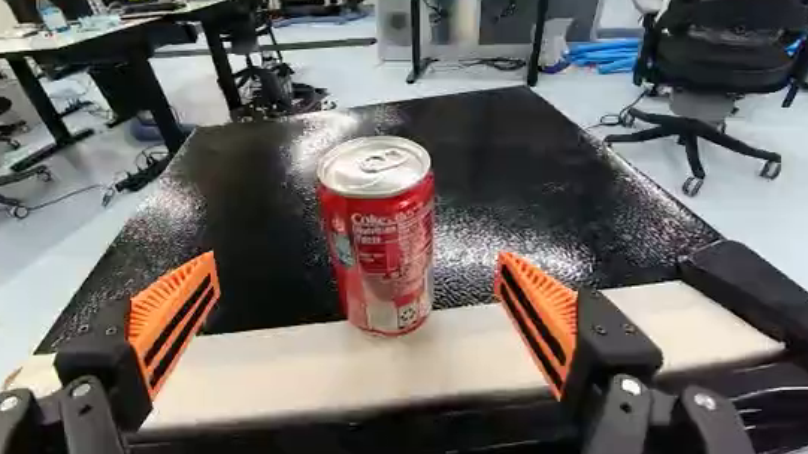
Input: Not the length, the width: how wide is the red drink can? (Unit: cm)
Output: 5.4 cm
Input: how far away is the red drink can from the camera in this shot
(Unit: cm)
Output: 16.4 cm
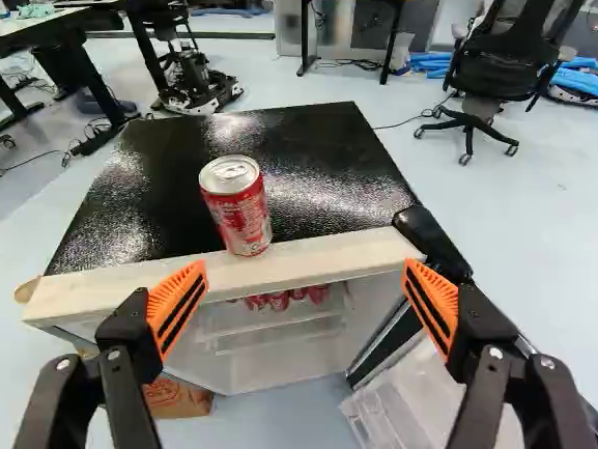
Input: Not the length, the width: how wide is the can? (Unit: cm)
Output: 5.5 cm
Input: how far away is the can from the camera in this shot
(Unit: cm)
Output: 22.5 cm
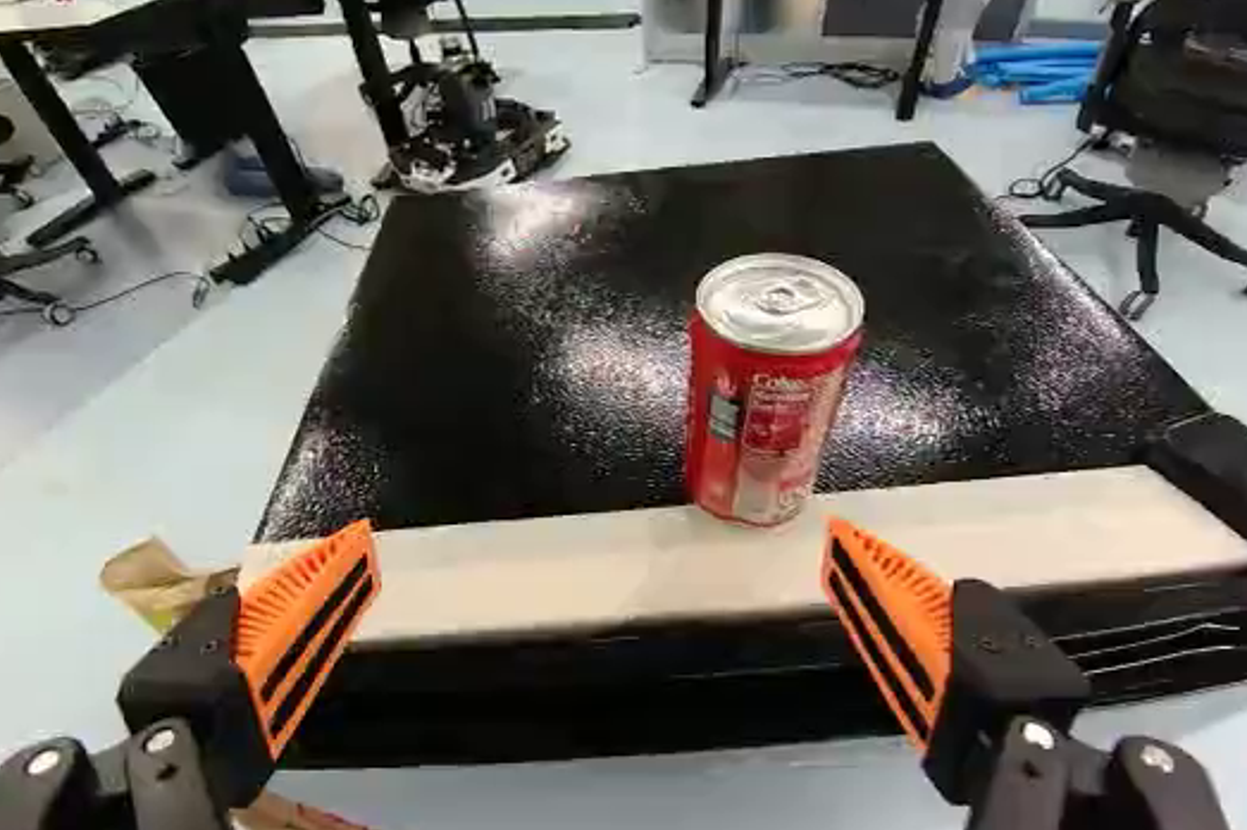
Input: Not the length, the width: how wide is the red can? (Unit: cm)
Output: 5.2 cm
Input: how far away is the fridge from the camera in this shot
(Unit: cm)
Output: 33.9 cm
